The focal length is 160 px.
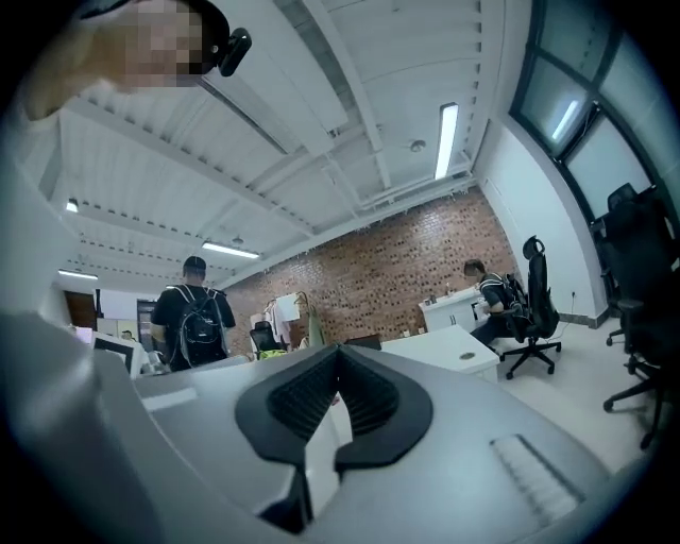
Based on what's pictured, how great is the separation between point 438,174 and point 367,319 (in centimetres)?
256.0

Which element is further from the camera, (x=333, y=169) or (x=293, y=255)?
(x=293, y=255)

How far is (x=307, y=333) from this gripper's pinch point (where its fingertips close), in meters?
3.38

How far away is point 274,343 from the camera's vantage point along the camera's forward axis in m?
2.76

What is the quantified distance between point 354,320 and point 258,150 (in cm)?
290.6

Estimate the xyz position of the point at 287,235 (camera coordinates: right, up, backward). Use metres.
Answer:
(-1.153, 0.722, -3.406)

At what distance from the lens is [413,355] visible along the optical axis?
0.69 m

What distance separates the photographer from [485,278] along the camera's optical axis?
3.986 ft

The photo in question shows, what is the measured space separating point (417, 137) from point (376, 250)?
1870mm

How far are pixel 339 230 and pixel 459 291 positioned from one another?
2.42m

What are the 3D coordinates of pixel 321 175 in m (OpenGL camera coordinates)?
(-0.259, 1.319, -2.097)

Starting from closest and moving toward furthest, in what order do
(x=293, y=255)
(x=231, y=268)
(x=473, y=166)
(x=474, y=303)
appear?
(x=474, y=303), (x=473, y=166), (x=293, y=255), (x=231, y=268)

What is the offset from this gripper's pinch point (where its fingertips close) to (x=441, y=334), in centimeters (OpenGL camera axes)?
(63.4, -35.5, -74.0)

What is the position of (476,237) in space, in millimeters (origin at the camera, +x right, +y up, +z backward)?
(2241, 499, -2126)

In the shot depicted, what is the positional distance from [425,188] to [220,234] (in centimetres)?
395.6

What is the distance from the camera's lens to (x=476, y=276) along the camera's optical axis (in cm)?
132.7

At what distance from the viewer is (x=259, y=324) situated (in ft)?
9.22

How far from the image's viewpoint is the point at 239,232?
2814mm

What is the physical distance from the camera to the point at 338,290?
3025mm

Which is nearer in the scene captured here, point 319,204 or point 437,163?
point 437,163

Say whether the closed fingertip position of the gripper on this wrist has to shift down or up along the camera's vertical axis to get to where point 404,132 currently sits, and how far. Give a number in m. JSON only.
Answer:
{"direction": "up", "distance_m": 1.759}

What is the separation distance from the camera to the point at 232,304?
4469 mm

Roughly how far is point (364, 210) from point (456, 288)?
2110mm

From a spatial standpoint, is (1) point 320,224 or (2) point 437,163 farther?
(1) point 320,224

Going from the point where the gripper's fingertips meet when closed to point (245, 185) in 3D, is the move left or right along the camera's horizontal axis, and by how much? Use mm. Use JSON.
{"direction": "left", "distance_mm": 1262}

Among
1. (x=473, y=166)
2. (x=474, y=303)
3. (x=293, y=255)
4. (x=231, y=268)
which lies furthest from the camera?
(x=231, y=268)

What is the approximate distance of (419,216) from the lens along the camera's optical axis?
8.458 feet
